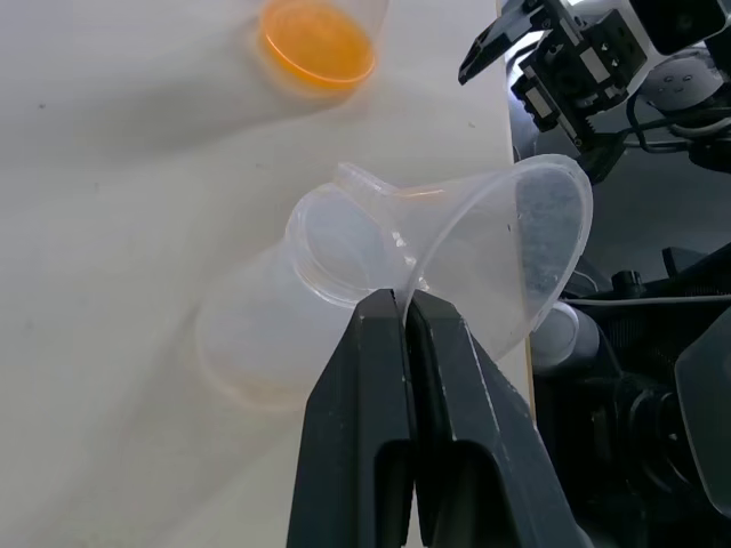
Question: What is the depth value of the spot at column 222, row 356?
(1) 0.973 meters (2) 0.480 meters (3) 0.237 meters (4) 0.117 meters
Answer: 3

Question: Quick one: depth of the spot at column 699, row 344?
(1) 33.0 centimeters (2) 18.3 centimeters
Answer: 1

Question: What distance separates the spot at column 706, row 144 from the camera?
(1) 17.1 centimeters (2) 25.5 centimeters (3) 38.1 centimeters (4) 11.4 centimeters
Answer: 3

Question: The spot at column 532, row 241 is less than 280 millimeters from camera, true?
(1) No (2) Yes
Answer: 2

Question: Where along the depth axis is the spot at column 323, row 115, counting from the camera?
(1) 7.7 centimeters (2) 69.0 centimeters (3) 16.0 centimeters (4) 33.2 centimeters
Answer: 4

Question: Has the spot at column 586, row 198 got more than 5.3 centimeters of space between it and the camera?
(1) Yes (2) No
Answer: 1

